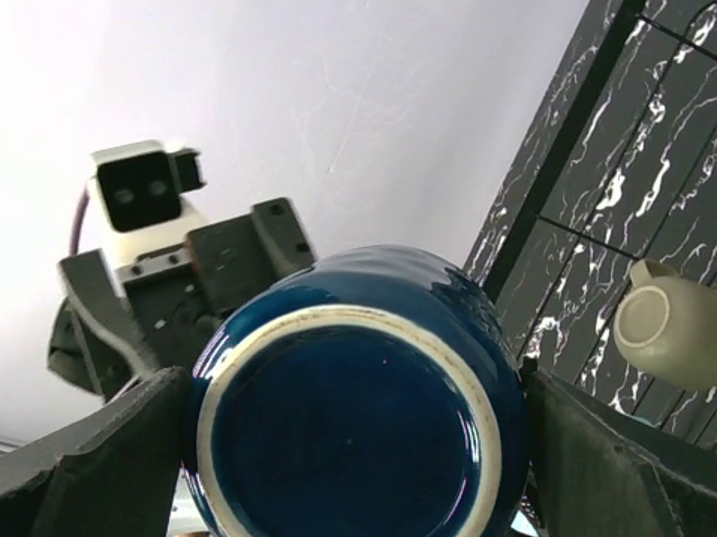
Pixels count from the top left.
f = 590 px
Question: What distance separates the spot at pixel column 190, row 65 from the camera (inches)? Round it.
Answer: about 28 inches

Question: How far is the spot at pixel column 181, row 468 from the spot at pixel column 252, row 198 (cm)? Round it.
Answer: about 67 centimetres

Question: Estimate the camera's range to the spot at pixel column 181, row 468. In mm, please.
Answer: about 129 millimetres

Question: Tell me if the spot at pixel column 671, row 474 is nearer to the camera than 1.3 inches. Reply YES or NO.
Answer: NO

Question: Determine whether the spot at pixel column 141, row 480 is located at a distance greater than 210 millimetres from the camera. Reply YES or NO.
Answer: NO

